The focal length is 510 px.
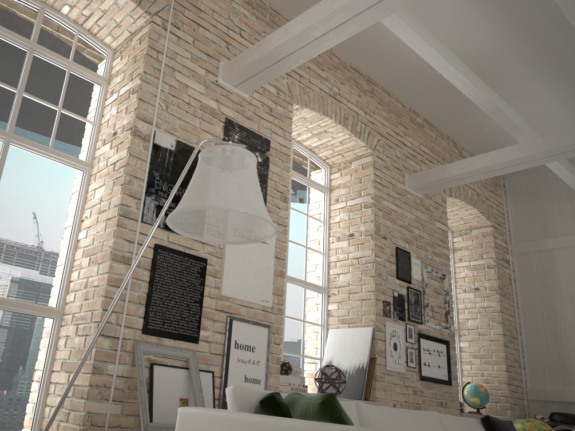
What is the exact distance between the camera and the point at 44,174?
394 centimetres

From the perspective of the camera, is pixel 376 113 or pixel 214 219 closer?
pixel 214 219

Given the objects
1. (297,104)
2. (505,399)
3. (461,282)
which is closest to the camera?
(297,104)

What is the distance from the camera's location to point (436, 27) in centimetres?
588

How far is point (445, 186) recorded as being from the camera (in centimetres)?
674

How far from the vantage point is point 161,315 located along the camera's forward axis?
12.1ft

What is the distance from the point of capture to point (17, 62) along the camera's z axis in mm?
3958

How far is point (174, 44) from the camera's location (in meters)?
4.37

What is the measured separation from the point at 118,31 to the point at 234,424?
11.9 feet

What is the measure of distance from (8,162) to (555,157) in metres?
5.47

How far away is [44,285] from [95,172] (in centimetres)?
102

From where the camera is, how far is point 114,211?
12.1 ft

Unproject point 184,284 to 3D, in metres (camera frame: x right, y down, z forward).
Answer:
(-0.80, 0.54, 3.90)

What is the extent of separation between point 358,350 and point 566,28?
161 inches

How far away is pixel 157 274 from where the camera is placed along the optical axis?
3.73m

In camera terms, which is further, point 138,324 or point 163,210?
point 138,324

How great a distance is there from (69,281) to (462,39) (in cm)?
496

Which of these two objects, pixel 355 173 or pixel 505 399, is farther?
pixel 505 399

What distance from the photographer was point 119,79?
4363 millimetres

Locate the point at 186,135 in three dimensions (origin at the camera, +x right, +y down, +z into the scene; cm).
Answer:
(-86, -68, 425)

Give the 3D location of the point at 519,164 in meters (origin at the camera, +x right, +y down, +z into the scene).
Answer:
(2.57, -0.57, 6.12)

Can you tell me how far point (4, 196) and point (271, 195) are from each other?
7.71 ft

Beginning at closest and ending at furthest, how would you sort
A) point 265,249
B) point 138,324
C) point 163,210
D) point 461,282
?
point 163,210
point 138,324
point 265,249
point 461,282
